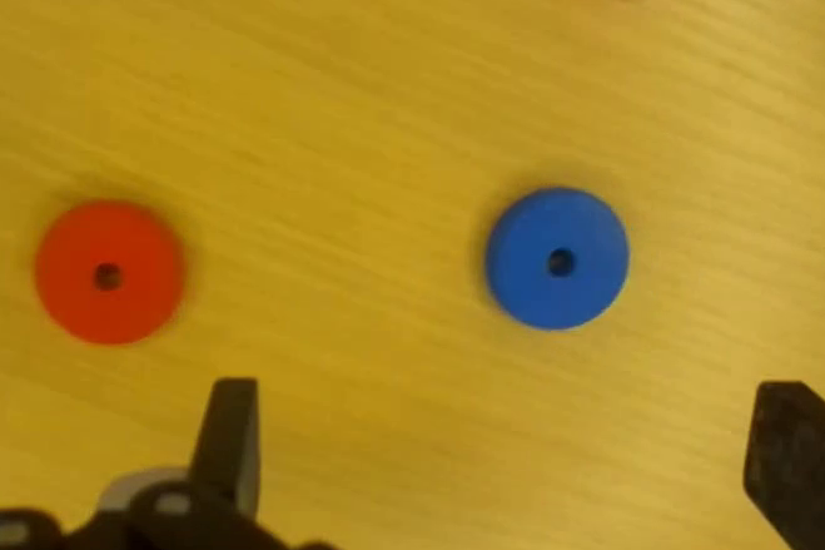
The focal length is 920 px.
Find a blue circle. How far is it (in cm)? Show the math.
Location: (556, 247)
Opposite edges: (486, 258), (629, 258)
Span in the image = 629 − 486 = 143 px
Physical span ≈ 3.8 cm
Distance = focal length × physical span ÷ span in the image = 920 × 3.8 ÷ 143 = 24.4 cm
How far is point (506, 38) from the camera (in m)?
0.235
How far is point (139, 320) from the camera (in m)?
0.238
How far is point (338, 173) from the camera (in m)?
0.241
